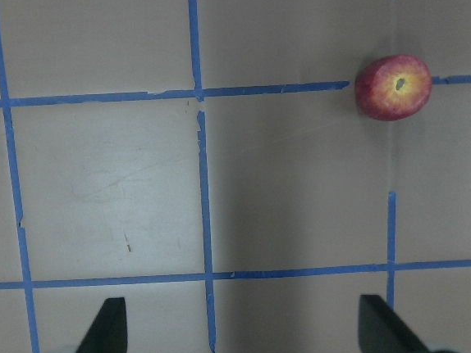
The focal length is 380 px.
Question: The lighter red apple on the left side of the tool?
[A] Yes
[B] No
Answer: B

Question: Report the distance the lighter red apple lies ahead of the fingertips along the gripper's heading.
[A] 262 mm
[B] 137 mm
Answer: A

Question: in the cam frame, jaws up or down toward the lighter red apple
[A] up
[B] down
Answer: A

